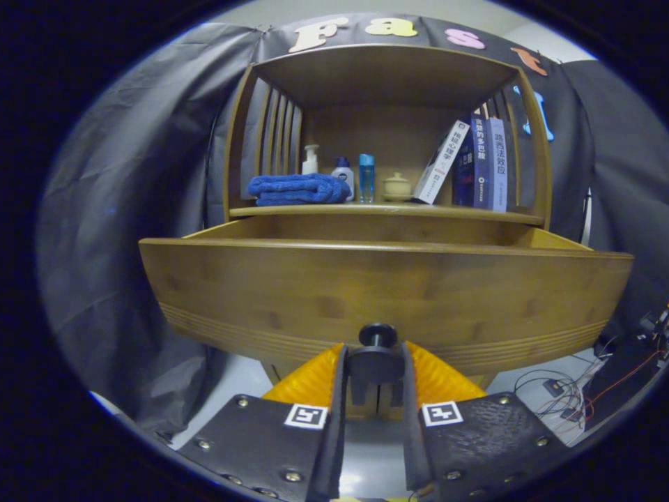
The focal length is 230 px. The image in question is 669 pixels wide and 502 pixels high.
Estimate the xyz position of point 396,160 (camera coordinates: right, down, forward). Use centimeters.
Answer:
(17.3, -31.3, 61.1)

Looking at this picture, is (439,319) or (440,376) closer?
(440,376)

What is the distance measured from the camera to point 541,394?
23.9 centimetres

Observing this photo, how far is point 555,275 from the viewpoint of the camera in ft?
0.37

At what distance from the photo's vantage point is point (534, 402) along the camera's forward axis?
0.745 feet

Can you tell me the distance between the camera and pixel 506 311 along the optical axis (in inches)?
5.09

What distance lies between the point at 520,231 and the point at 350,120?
1.958 feet

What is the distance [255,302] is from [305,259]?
64 mm

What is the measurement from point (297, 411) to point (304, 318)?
99mm

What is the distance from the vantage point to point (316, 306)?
0.529ft

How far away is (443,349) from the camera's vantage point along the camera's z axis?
0.15m

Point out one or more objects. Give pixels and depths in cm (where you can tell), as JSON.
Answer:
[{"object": "cabinet", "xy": [385, 77]}, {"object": "folded blue towel", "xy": [298, 189], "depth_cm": 38.9}, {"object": "countertop", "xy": [385, 210], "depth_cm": 31.5}, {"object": "drawer", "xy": [385, 293], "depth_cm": 14.7}]

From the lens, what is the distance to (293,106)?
1.755ft

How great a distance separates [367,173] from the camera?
21.73 inches

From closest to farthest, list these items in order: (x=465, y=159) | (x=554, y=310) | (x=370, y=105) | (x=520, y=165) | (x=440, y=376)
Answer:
(x=440, y=376), (x=554, y=310), (x=520, y=165), (x=465, y=159), (x=370, y=105)

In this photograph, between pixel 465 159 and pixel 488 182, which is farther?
pixel 465 159

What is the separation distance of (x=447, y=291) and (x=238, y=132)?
440 mm

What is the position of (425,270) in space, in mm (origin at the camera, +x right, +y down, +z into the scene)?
(58, 14, 137)
